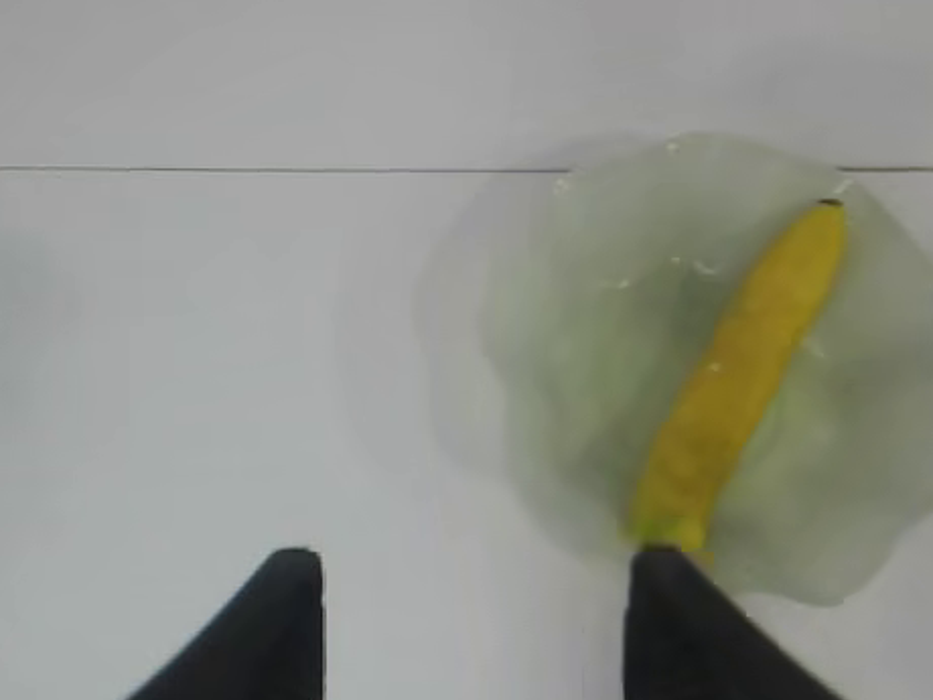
> Say how far the tool tip is from the plate near [577, 309]. Use centimetres.
37.3
